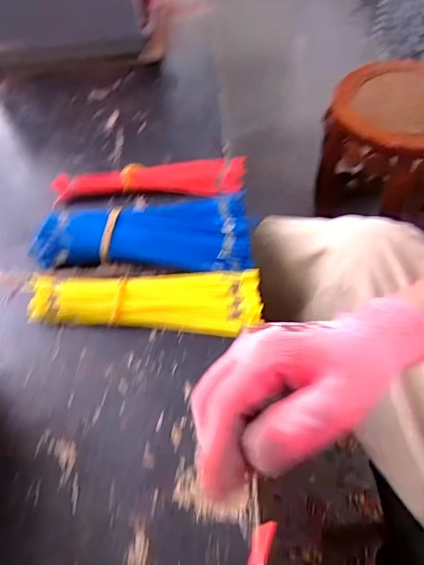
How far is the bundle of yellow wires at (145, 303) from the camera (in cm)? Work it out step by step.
Edge pixels: (28, 309), (261, 303)
True size ~ 24.7 cm
Apparent size = sqrt((261 - 28)**2 + (309 - 303)**2) = 233 px
Focal length ~ 440 px
Depth = focal length * true size / apparent size = 440 * 24.7 / 233 = 46.6 cm
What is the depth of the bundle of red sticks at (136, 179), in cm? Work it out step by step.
Edge pixels: (51, 188), (244, 175)
True size ~ 25.1 cm
Apparent size = sqrt((244 - 51)**2 + (188 - 175)**2) = 193 px
Depth = focal length * true size / apparent size = 440 * 25.1 / 193 = 57.2 cm
